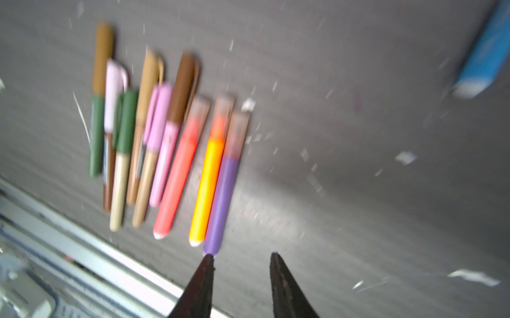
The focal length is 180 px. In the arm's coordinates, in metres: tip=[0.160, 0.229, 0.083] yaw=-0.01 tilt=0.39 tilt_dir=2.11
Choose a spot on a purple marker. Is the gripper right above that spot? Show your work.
Purple marker: pixel (239, 118)
Spot straight below the gripper: (259, 205)
Error right in the image: about -0.017 m
Error up in the image: about 0.075 m
Image right, in the arm's axes = (cos(yaw), sin(yaw)) = (cos(-0.01), sin(-0.01)) = (1.000, -0.010)
Image up, in the arm's axes = (-sin(yaw), cos(yaw)) = (0.010, 1.000)
Move = error right * image right + error up * image up = -0.017 * (1.000, -0.010) + 0.075 * (0.010, 1.000) = (-0.016, 0.075) m
New position = tip + move = (0.160, 0.229) + (-0.016, 0.075) = (0.144, 0.304) m
Distance to move = sqrt((-0.016)^2 + 0.075^2) = 0.077 m
Lined up (within 0.02 m)? 0.077 >= 0.02, so no
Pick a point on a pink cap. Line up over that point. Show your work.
Pink cap: pixel (162, 92)
Spot straight below the gripper: (259, 205)
Error right in the image: about -0.084 m
Error up in the image: about 0.096 m
Image right, in the arm's axes = (cos(yaw), sin(yaw)) = (cos(-0.01), sin(-0.01)) = (1.000, -0.010)
Image up, in the arm's axes = (-sin(yaw), cos(yaw)) = (0.010, 1.000)
Move = error right * image right + error up * image up = -0.084 * (1.000, -0.010) + 0.096 * (0.010, 1.000) = (-0.083, 0.097) m
New position = tip + move = (0.160, 0.229) + (-0.083, 0.097) = (0.077, 0.326) m
Distance to move = sqrt((-0.083)^2 + 0.097^2) = 0.128 m
Already lined up (within 0.02 m)? 0.128 >= 0.02, so no
